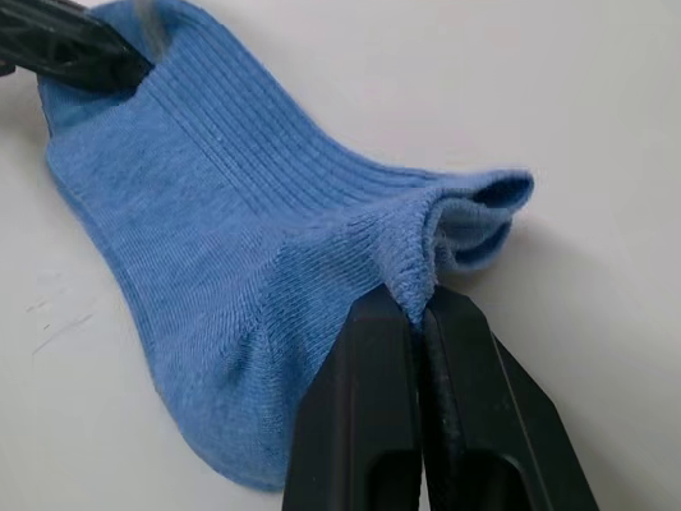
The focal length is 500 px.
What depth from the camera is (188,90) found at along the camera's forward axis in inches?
6.96

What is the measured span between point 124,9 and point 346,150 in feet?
0.36

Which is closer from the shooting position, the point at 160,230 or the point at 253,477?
the point at 253,477

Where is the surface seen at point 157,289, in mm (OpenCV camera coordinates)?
(-52, 10, 145)

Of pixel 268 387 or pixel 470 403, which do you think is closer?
pixel 470 403

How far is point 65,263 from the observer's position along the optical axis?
0.597 feet

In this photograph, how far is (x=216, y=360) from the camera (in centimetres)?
11.1

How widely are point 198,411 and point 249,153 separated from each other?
8.2 centimetres

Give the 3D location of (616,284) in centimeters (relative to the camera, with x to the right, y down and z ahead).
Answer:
(6.0, 0.6, 10.6)

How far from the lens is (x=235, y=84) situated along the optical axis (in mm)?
169

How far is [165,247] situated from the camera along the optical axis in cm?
15.4

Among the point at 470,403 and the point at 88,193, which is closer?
the point at 470,403

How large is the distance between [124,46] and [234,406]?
144 millimetres

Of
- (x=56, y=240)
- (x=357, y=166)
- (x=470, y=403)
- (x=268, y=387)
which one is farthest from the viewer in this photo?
(x=56, y=240)

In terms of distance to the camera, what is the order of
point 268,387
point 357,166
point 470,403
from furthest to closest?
point 357,166 > point 268,387 > point 470,403

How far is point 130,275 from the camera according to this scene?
6.02 inches

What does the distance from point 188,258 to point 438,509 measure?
105 mm

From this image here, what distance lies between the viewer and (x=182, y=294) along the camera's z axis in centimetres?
14.0

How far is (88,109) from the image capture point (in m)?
0.19

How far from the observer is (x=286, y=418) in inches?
3.96

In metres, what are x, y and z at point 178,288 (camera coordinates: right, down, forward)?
(-0.045, 0.009, 0.142)

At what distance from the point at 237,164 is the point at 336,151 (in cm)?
3.4
